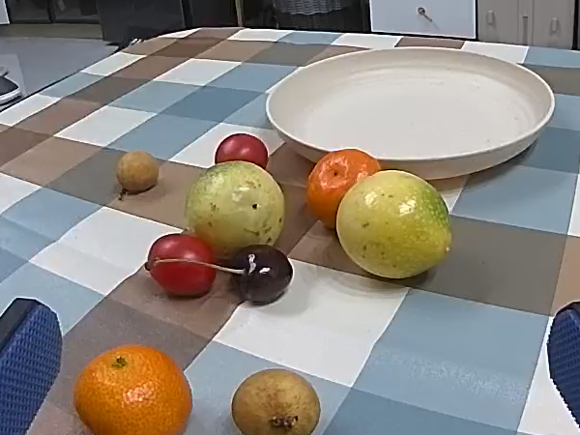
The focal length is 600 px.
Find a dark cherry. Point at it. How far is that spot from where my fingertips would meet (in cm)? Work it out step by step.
Where the fingertips would meet: at (309, 306), depth ≈ 12.9 cm
Dark cherry: at (263, 274), depth ≈ 25.3 cm
Ahead = object depth − fingertip depth = 25.3 − 12.9 = 12.4 cm
Right of the fingertips ≈ -1.9 cm
Down from the fingertips ≈ 2.0 cm
Distance = √(ahead² + right² + down²) = √(12.4² + (-1.9)² + 2.0²) = 12.7 cm
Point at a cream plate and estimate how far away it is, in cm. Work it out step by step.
Location: (429, 112)
Opposite edges: (271, 90), (541, 128)
Span in pixels = √((541 − 271)² + (128 − 90)²) = 273 px
True span ≈ 19.2 cm
Depth = focal length × true span ÷ span in pixels = 600 × 19.2 ÷ 273 = 42.2 cm
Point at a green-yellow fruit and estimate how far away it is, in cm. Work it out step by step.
Location: (391, 221)
Opposite edges: (344, 250), (443, 200)
Span in pixels = √((443 − 344)² + (250 − 200)²) = 111 px
True span ≈ 4.8 cm
Depth = focal length × true span ÷ span in pixels = 600 × 4.8 ÷ 111 = 25.9 cm
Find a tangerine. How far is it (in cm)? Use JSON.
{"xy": [133, 391], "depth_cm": 17.8}
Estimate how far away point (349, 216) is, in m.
0.255
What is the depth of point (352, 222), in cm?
25.4
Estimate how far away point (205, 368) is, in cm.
22.7
